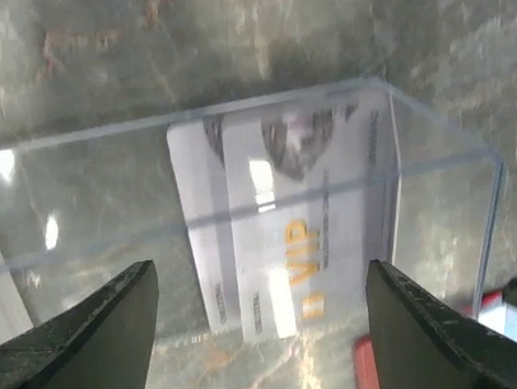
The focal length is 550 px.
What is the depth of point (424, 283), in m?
0.242
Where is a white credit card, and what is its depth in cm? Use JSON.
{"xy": [317, 154], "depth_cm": 19.3}
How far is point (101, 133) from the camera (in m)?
0.167
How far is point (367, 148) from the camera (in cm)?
19.8
